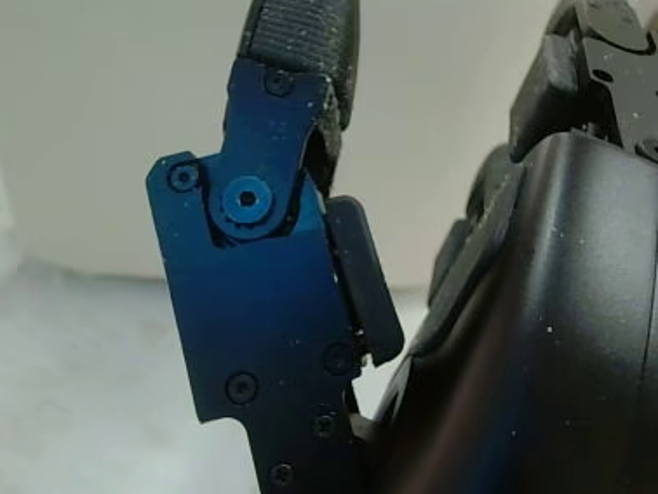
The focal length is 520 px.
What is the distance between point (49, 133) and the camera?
0.681 ft

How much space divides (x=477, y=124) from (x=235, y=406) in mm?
172

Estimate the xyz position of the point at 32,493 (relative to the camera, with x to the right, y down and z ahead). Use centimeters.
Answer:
(-9.8, 8.2, 18.5)

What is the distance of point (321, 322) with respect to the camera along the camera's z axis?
0.231 feet

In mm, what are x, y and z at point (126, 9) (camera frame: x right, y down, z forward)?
(-65, -76, 179)

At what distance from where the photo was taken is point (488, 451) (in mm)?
51

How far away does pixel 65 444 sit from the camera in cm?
19.9

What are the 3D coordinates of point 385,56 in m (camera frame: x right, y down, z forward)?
(0.020, -0.067, 0.184)

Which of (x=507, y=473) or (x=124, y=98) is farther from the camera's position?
(x=124, y=98)

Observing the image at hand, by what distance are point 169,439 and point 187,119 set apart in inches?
4.76

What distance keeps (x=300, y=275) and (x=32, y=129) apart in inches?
6.97

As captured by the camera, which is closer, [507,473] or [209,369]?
[507,473]

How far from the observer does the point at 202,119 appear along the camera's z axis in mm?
206

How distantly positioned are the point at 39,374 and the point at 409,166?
0.169m

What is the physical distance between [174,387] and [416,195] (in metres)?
0.129

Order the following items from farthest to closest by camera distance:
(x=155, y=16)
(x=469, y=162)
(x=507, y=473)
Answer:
(x=469, y=162), (x=155, y=16), (x=507, y=473)

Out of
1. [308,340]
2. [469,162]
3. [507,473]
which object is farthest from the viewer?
[469,162]

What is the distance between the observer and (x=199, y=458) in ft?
0.658

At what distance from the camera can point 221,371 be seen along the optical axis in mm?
70

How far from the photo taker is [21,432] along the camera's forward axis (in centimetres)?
20.1

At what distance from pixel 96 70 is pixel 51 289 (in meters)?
0.111

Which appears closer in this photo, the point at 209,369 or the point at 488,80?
the point at 209,369

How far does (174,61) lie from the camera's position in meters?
0.191
